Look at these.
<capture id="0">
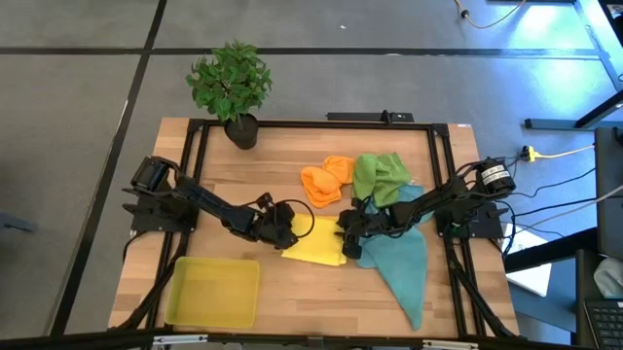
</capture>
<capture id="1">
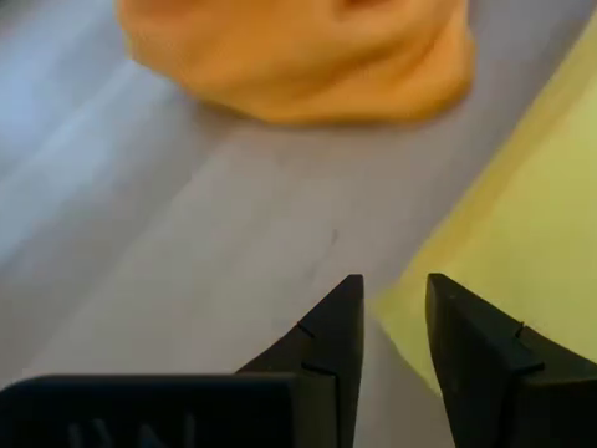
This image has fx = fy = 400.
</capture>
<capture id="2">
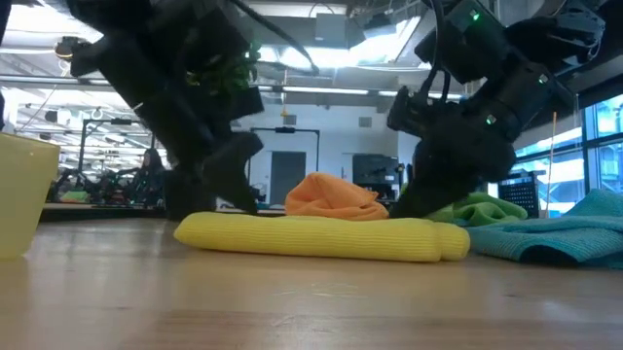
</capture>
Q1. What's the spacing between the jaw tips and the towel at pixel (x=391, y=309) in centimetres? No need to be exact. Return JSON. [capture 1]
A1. {"value_cm": 3}

